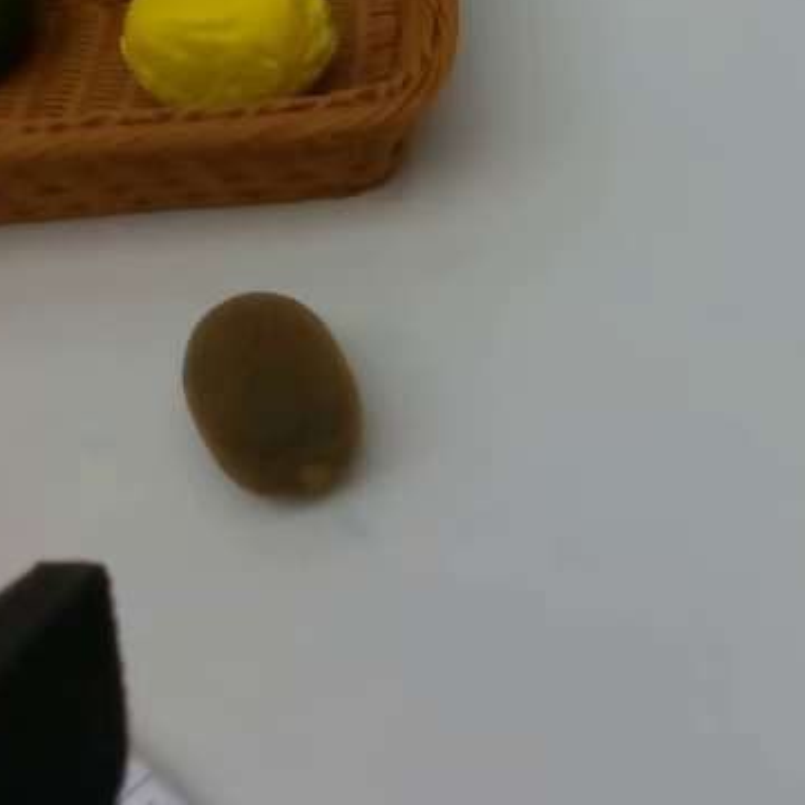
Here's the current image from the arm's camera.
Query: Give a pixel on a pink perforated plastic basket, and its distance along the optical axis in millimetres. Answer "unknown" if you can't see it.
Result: unknown
